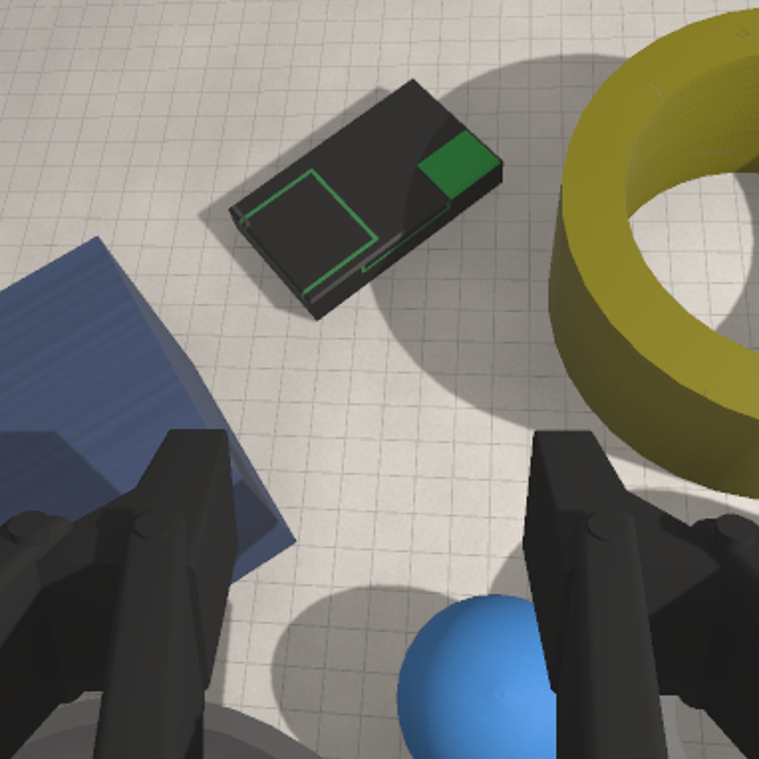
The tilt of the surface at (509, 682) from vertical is 81°.
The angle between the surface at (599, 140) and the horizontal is 0°.
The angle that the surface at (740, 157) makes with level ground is 90°.
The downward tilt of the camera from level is 68°.
